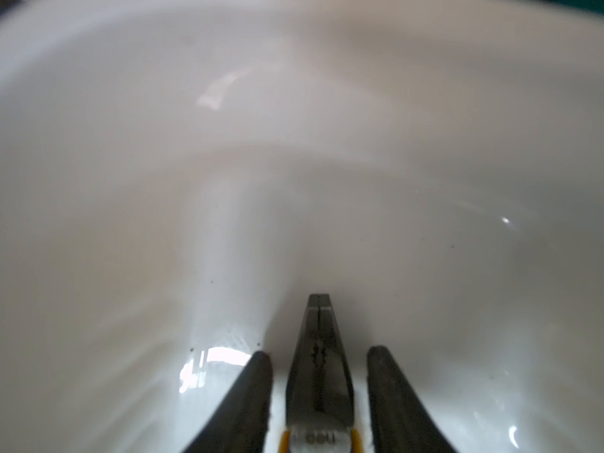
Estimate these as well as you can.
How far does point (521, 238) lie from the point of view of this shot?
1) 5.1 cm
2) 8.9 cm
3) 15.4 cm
2
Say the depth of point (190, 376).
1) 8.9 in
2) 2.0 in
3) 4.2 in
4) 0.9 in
3
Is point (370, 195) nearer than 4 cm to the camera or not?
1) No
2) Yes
1
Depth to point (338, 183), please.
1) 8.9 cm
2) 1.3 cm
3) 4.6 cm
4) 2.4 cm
1
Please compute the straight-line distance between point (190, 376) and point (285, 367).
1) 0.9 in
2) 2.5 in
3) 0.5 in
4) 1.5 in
4
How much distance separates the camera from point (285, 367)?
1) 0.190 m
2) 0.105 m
2
